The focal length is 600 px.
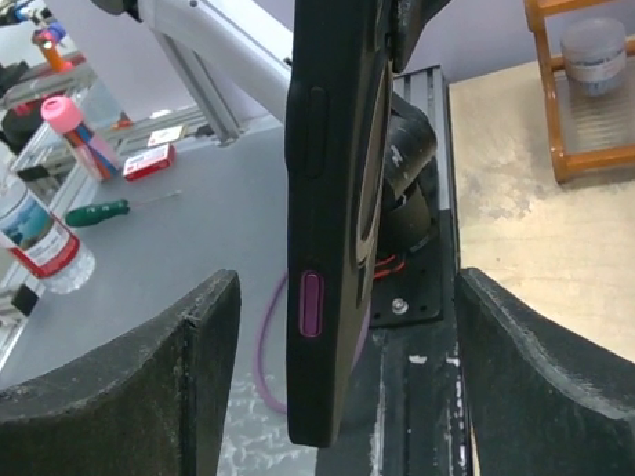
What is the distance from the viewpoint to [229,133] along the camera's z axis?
835mm

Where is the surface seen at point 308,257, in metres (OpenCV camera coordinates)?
(-0.002, 0.004, 0.119)

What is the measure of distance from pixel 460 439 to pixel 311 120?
0.364 metres

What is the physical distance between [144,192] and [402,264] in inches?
17.07

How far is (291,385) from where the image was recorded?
142 millimetres

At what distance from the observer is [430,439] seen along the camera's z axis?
0.425 m

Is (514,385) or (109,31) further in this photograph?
(109,31)

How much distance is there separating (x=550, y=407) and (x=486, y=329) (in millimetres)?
35

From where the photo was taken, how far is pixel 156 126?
991mm

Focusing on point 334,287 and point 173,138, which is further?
point 173,138

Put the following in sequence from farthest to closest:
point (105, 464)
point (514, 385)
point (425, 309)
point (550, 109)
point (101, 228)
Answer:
1. point (101, 228)
2. point (550, 109)
3. point (425, 309)
4. point (514, 385)
5. point (105, 464)

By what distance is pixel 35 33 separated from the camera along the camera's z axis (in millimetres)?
1377

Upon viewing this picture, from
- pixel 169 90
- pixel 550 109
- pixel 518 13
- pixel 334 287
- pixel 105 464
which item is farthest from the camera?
pixel 169 90

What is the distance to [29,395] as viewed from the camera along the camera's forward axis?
0.074 metres

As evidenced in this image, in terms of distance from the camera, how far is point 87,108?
1239 mm

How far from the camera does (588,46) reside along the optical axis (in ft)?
1.808

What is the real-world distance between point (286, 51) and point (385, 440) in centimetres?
30.2

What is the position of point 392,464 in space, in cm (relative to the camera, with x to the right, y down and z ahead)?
(5.3, 15.8, 42.2)

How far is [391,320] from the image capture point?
504mm

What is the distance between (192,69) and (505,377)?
75.0 centimetres

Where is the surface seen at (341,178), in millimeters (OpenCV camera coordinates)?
(5, -11, 110)

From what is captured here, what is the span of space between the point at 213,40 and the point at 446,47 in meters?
0.366
